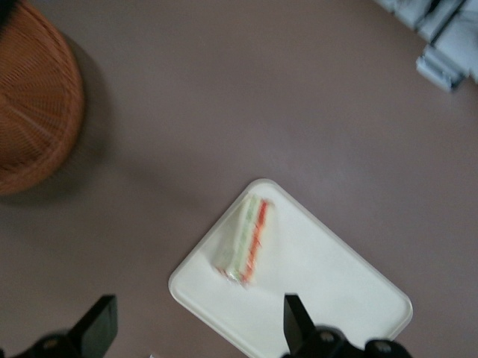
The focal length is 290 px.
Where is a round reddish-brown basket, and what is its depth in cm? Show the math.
Pixel: (42, 100)
Edges: (42, 16), (42, 180)
Apparent size = 180 - 16 = 164 px
Physical size ≈ 23.1 cm
Depth = focal length * physical size / apparent size = 290 * 23.1 / 164 = 40.8 cm
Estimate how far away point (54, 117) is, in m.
0.450
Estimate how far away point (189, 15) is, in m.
0.458
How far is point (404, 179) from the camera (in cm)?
49.2
